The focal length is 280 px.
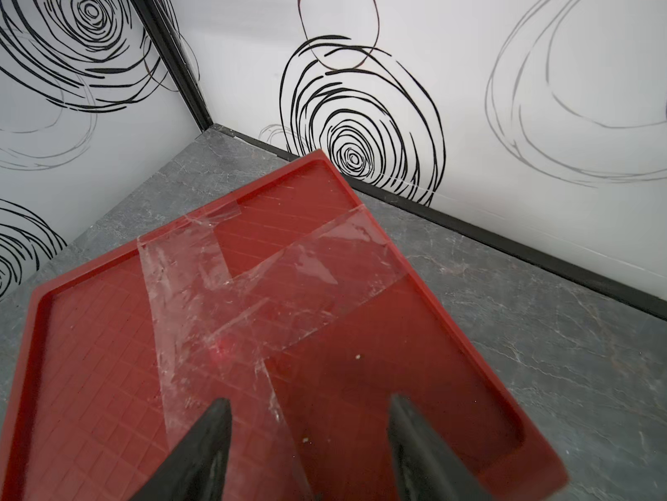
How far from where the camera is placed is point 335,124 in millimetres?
475

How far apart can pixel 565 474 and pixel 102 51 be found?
0.77m

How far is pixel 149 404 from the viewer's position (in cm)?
11.3

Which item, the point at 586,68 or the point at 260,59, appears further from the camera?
the point at 260,59

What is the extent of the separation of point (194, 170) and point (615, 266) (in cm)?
68.7

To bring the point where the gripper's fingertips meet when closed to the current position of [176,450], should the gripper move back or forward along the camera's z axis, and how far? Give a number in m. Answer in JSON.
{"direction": "back", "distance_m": 0.029}

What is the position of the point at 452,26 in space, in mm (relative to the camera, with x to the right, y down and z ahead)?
(121, -216, 300)

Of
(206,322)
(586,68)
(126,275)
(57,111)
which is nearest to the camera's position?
(206,322)

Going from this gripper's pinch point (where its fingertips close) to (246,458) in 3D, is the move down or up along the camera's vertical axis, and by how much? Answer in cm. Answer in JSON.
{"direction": "down", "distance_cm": 2.1}

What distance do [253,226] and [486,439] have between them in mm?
138

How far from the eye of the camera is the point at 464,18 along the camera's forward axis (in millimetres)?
290

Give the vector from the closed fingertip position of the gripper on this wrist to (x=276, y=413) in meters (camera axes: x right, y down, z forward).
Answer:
(-0.015, 0.008, 0.012)

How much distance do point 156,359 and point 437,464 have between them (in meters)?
0.12

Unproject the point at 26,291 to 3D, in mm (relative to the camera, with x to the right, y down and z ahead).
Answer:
(-547, 68, 451)

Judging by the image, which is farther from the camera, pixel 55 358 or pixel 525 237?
pixel 525 237

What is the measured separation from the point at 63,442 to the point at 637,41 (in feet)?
1.46

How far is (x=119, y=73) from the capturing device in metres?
0.52

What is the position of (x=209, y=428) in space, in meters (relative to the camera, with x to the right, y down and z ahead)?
(-0.034, 0.046, 0.075)

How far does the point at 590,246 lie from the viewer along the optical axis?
369mm

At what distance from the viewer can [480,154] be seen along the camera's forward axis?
0.37 metres

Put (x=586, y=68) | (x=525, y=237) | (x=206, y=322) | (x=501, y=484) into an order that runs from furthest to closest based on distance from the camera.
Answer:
(x=525, y=237) > (x=586, y=68) > (x=206, y=322) > (x=501, y=484)

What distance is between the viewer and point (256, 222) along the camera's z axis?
0.534ft

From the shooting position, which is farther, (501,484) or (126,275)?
(126,275)

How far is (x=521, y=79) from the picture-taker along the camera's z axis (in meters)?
0.30

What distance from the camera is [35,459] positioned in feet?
0.36

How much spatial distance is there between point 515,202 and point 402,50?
23.0cm

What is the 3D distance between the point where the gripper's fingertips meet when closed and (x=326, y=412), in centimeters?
1.4
